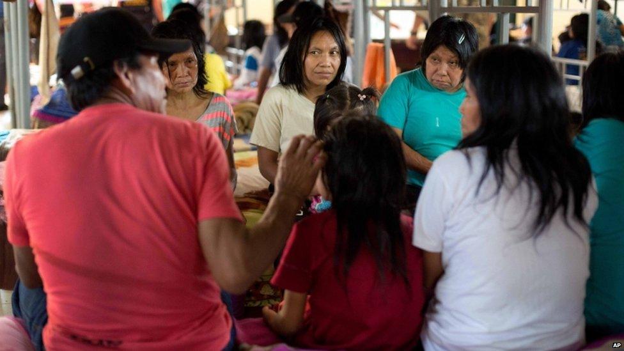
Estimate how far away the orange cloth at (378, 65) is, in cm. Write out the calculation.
Opposite edges: (380, 42), (380, 91)
Physical size ≈ 37.7 cm
Apparent size = 91 - 42 = 49 px
Focal length ≈ 760 px
Depth = focal length × physical size / apparent size = 760 × 37.7 / 49 = 584.7 cm
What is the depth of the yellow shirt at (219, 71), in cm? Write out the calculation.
Opposite edges: (218, 54), (218, 93)
Physical size ≈ 33.8 cm
Apparent size = 93 - 54 = 39 px
Depth = focal length × physical size / apparent size = 760 × 33.8 / 39 = 658.7 cm
